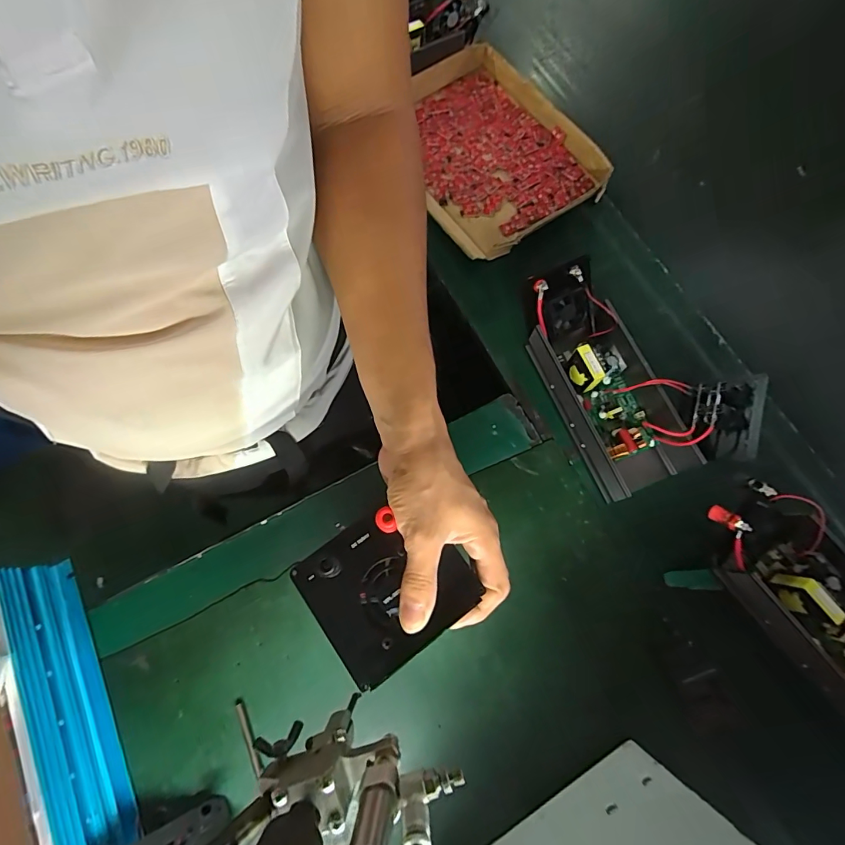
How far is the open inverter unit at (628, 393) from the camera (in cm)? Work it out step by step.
Endpoints: (583, 256), (692, 469)
Real size: about 28.7 cm
Apparent size = sqrt((692 - 583)^2 + (469 - 256)^2) = 239 px
Focal length: about 440 px
Distance from the camera = focal length * real size / apparent size = 440 * 28.7 / 239 = 52.8 cm
